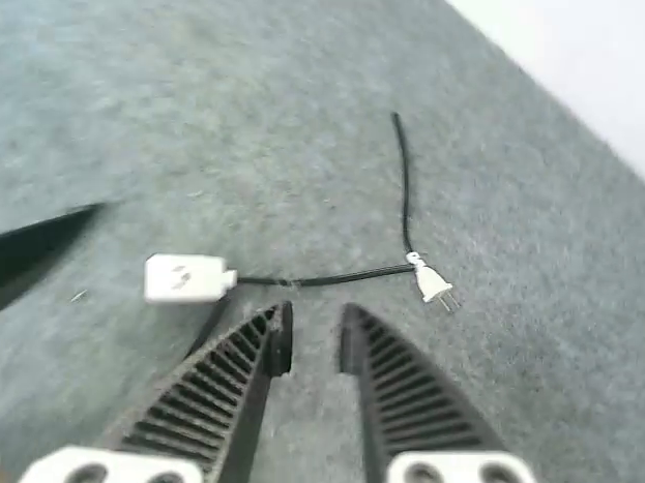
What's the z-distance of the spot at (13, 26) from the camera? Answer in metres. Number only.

0.373

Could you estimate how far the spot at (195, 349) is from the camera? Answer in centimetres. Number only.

32.0

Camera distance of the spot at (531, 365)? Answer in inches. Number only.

13.6

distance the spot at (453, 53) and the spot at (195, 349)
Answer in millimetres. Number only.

333

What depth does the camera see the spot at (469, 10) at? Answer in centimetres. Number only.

42.7

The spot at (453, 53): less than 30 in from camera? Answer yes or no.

yes

